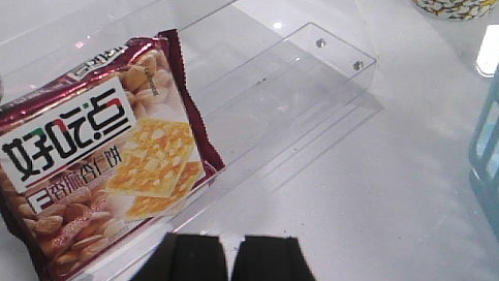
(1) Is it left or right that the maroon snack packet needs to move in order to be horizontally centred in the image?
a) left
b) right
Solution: b
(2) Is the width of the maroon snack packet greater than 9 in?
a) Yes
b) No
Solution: b
